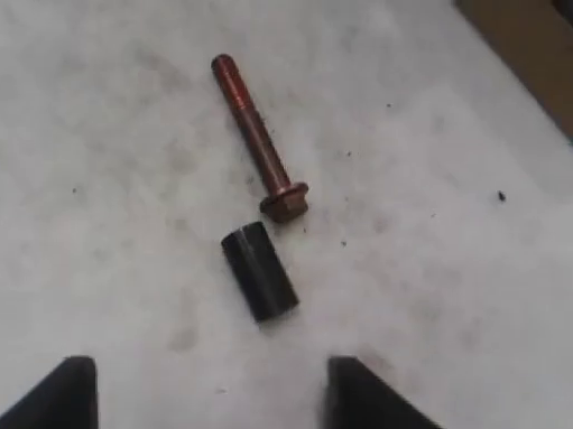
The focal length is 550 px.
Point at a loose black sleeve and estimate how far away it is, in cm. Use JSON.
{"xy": [259, 272], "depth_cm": 21.2}
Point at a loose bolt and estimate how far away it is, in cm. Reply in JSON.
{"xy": [258, 133], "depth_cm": 23.0}
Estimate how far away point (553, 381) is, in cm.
23.2
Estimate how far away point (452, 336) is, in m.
0.23
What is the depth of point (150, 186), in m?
0.23
